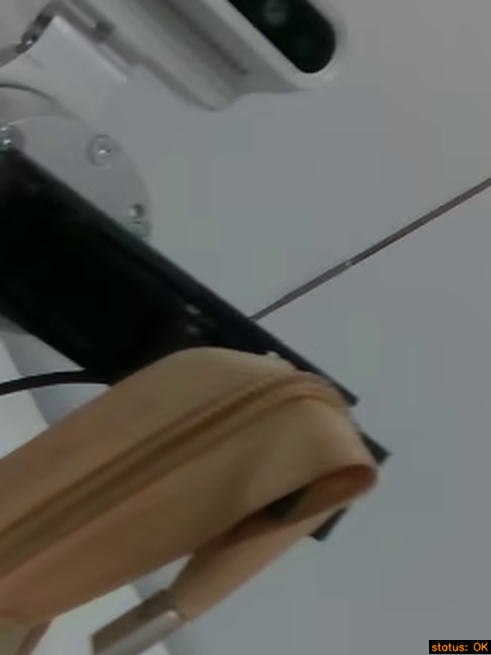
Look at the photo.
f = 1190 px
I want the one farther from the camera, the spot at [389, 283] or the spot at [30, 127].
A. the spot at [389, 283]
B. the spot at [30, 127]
A.
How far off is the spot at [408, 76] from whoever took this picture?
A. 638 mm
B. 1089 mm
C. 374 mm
A.
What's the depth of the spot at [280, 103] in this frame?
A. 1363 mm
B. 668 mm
B.
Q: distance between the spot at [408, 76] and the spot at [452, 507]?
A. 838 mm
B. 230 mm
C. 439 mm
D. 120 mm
B.
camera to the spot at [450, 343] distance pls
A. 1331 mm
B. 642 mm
B.
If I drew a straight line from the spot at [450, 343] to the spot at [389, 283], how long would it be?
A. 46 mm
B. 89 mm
A.
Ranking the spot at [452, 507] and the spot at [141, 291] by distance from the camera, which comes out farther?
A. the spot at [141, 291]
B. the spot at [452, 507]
B.
